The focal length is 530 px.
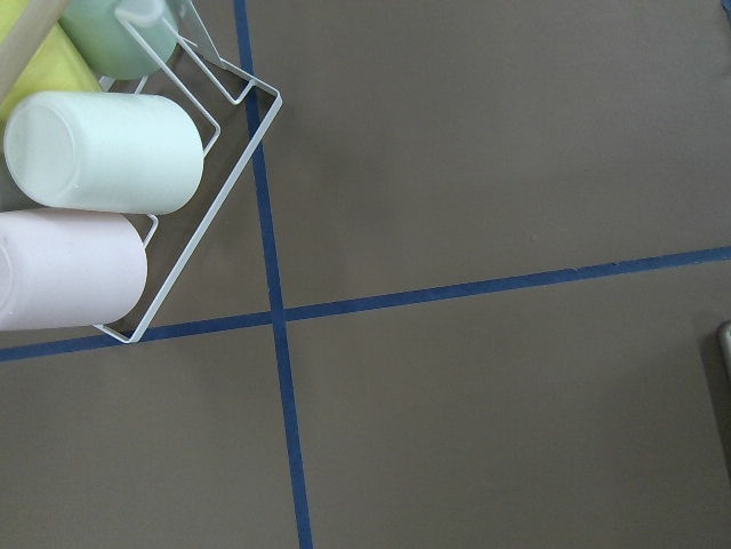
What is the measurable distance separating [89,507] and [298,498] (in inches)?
6.20

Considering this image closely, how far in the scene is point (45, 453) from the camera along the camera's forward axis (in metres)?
0.402

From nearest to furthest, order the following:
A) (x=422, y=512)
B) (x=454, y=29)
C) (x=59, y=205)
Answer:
(x=59, y=205) → (x=422, y=512) → (x=454, y=29)

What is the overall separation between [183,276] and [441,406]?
223 mm

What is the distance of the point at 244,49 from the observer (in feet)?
1.423

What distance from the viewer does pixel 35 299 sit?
0.858ft

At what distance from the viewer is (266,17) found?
436mm

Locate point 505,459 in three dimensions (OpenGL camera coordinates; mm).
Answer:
(105, -136, -399)

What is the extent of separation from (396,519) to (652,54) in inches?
16.53

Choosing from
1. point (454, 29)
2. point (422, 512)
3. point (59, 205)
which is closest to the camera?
point (59, 205)

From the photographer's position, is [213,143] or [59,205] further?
[213,143]

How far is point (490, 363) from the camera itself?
0.407 meters

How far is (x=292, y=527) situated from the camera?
39.5cm

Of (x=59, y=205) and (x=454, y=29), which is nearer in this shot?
(x=59, y=205)

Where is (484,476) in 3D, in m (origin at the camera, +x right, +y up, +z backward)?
(0.089, -0.149, -0.398)

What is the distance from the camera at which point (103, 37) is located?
30.4cm

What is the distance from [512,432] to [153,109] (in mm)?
330

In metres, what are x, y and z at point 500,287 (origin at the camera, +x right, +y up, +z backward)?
(0.105, -0.008, -0.413)

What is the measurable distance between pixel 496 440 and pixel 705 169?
0.888 ft

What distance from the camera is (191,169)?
322 mm

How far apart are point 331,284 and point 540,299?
0.162 meters

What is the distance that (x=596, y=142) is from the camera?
424mm

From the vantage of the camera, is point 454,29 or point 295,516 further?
point 454,29
